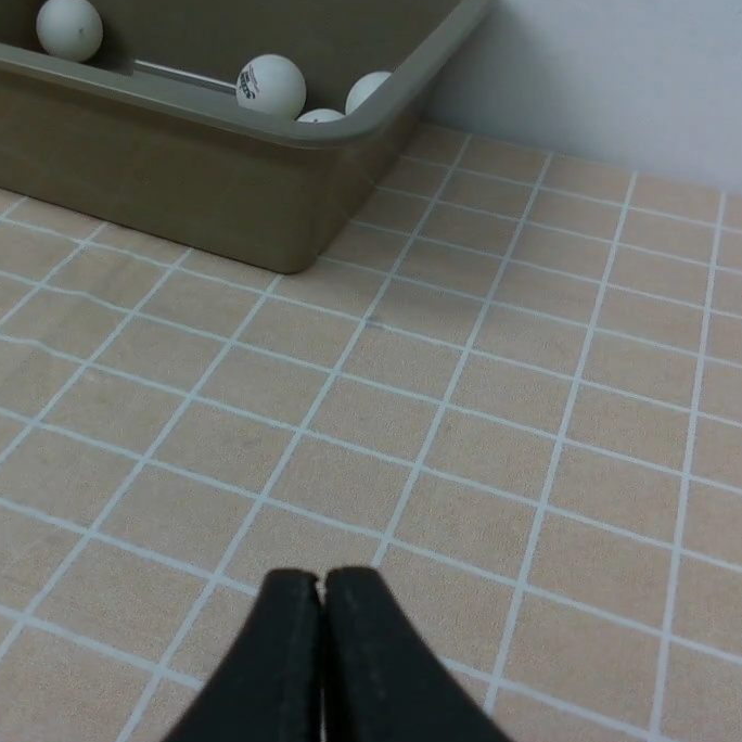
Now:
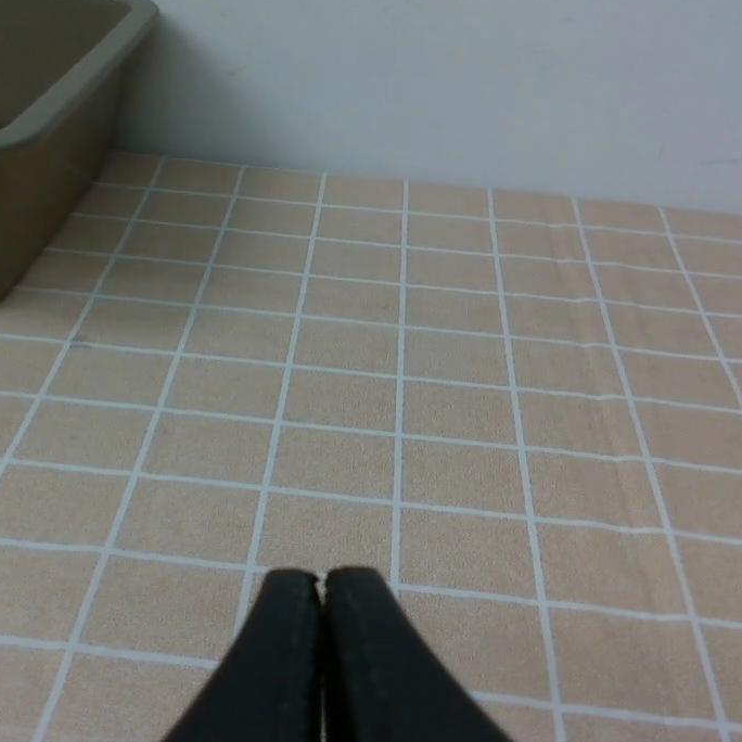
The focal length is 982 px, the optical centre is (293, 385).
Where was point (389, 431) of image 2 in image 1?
[677, 469]
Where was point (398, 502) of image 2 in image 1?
[679, 548]
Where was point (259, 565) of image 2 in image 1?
[531, 585]
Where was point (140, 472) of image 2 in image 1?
[422, 465]
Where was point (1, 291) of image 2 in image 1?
[308, 260]
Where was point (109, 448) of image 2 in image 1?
[395, 436]
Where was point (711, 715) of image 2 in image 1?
out of view
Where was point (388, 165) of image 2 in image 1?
[707, 172]
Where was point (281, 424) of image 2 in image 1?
[564, 442]
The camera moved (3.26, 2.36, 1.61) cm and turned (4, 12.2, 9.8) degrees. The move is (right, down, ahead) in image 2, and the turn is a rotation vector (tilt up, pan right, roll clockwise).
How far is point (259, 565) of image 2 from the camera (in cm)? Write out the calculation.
In image 1: (531, 585)
Lens distortion: small
Corrected for the turn = (531, 585) rotated by (-4, -12.2, -9.8) degrees = (356, 625)
Shift in x = 356 - 259 = 97 px
Pixels from centre = 356 - 293 = 63 px
Depth = (focal length × move right - pixels from centre × move ahead) / shift = (982 × 3.26 - 63 × 1.61) / 97 = (3201.32 - 101.43) / 97 = 3099.89 / 97 = 32.0 cm
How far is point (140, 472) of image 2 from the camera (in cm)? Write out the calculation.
In image 1: (422, 465)
Lens distortion: small
Corrected for the turn = (422, 465) rotated by (-4, -12.2, -9.8) degrees = (231, 528)
Shift in x = 231 - 140 = 91 px
Pixels from centre = 231 - 293 = -62 px
Depth = (focal length × move right - pixels from centre × move ahead) / shift = (982 × 3.26 - (-62) × 1.61) / 91 = (3201.32 - (-99.82)) / 91 = 3301.14 / 91 = 36.3 cm
